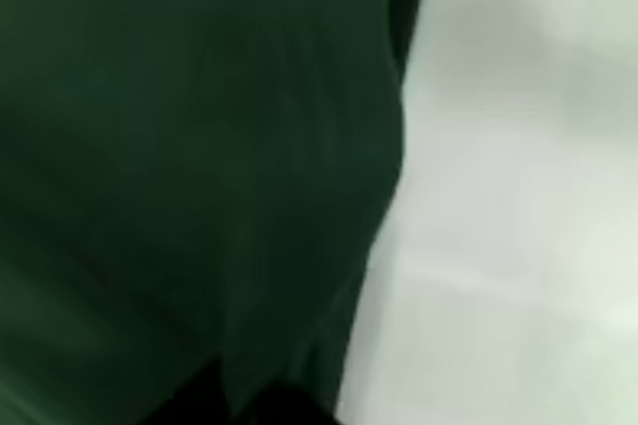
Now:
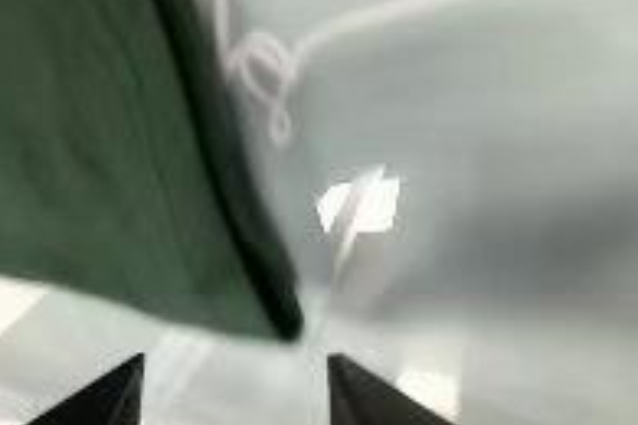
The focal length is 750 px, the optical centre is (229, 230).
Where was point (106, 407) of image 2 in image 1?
on the gripper
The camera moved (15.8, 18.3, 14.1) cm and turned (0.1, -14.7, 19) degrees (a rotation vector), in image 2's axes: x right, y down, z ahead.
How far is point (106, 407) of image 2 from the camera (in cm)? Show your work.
In image 1: it moves with the camera, so can't triangulate
Depth by eye ≈ 15.7 cm
